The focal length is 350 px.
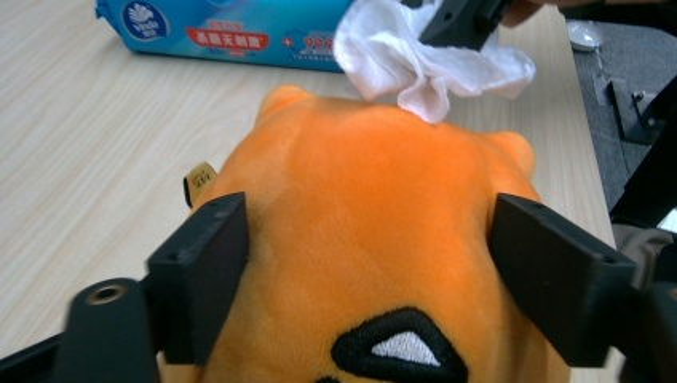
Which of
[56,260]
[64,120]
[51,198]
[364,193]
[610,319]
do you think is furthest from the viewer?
[64,120]

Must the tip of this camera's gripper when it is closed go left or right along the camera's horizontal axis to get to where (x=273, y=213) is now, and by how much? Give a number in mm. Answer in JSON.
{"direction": "left", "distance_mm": 26}

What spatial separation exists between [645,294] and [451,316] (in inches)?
1.37

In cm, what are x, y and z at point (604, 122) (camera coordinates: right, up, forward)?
(86.6, 22.8, 112.0)

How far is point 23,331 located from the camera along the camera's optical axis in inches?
6.32

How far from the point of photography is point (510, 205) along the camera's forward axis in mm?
87

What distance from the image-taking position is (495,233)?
3.62 inches

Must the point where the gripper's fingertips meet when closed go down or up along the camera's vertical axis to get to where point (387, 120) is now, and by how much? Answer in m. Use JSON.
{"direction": "up", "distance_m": 0.027}

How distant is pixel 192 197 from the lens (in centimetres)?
10.4

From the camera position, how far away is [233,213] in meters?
0.079

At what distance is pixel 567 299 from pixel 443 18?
90 millimetres

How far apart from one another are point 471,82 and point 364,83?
0.039 m

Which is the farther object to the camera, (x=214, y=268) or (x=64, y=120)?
(x=64, y=120)

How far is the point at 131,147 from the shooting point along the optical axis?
22.4 centimetres

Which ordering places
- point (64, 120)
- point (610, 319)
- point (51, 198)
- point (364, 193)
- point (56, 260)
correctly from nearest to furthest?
point (610, 319) → point (364, 193) → point (56, 260) → point (51, 198) → point (64, 120)

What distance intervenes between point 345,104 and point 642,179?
0.457m

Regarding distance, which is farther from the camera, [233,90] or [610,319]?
[233,90]

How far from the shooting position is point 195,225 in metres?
0.072

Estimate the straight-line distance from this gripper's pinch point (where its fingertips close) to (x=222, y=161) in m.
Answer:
0.134

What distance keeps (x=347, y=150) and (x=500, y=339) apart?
0.190ft

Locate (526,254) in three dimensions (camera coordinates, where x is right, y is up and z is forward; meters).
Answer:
(0.044, -0.015, 0.081)

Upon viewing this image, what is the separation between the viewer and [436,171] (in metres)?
0.091

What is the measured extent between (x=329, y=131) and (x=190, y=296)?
0.055 metres

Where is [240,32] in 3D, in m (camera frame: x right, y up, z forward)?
(-0.069, 0.113, 0.244)

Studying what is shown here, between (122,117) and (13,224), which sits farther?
(122,117)

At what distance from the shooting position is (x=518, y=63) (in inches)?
4.75

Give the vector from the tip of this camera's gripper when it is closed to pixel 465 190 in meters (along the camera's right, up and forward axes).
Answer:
(0.024, 0.008, -0.023)
